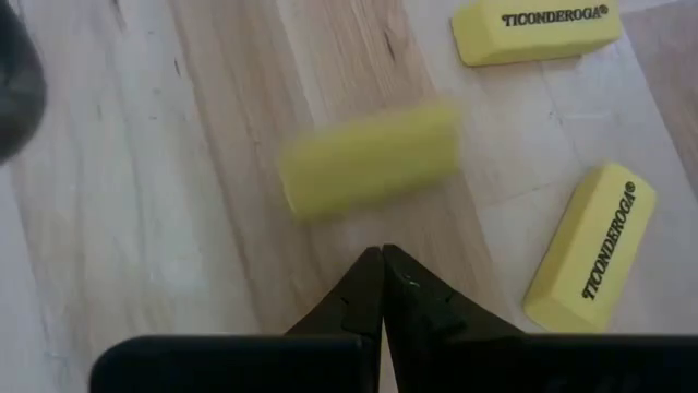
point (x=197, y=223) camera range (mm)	104
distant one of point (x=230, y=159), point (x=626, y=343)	point (x=230, y=159)
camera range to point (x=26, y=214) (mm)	97
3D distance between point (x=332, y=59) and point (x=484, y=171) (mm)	64
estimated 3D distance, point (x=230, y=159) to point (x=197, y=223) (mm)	21
